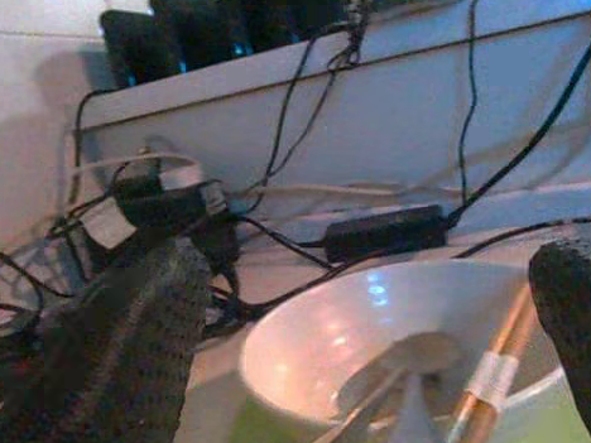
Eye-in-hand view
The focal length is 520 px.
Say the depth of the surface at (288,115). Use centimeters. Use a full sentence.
Relative to the camera, the surface at (288,115) sits at a depth of 59.5 cm.

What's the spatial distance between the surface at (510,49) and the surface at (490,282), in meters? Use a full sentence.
The 3D distance between the surface at (510,49) and the surface at (490,282) comes to 0.292 m.

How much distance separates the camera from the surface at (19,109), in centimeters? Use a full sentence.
Seen from the camera, the surface at (19,109) lies at a depth of 66.5 cm.

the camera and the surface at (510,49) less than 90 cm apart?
yes

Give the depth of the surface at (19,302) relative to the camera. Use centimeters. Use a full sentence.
The range from the camera to the surface at (19,302) is 60.7 cm.

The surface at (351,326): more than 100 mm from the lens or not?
yes

